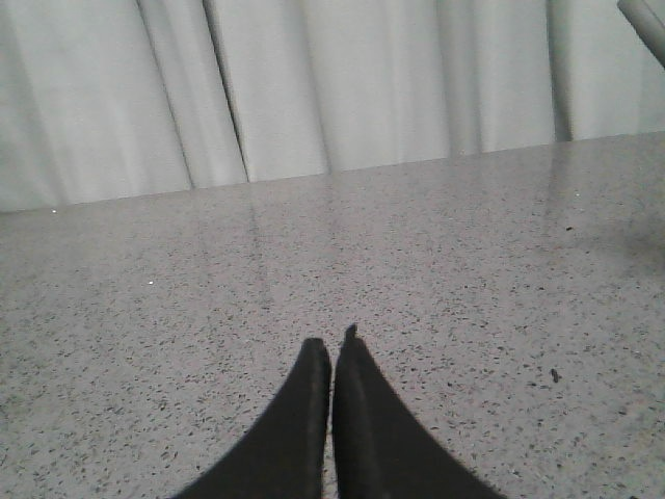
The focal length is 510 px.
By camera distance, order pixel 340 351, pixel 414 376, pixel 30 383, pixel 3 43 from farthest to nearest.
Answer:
pixel 3 43 → pixel 30 383 → pixel 414 376 → pixel 340 351

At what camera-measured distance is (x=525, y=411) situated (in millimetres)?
231

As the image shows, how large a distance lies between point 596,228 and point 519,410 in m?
0.223

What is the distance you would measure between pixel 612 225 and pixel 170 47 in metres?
0.507

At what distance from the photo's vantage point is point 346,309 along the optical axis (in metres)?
0.333

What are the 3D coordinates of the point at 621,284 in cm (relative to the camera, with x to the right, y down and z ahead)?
(17.9, 3.4, 32.0)

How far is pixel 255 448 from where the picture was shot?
0.234 ft

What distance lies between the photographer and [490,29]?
60.7cm

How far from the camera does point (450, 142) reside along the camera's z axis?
0.664 meters

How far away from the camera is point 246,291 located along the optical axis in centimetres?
37.3

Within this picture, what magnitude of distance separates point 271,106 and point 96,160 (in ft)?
0.780

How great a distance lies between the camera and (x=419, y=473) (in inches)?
2.61

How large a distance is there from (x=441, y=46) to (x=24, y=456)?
1.879ft

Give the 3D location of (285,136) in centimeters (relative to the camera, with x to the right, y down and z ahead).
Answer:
(-6.0, -11.6, 64.3)

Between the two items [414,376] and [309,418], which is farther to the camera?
[414,376]

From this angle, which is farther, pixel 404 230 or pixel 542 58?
pixel 542 58

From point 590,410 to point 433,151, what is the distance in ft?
1.529

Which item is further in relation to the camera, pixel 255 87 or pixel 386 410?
pixel 255 87

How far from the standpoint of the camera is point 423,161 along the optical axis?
2.145ft

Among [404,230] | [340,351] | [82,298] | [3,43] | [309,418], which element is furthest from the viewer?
[3,43]

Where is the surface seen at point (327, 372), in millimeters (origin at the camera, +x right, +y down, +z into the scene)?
(-1, 27, 96)

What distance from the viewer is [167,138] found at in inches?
25.22

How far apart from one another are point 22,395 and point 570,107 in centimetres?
65.1
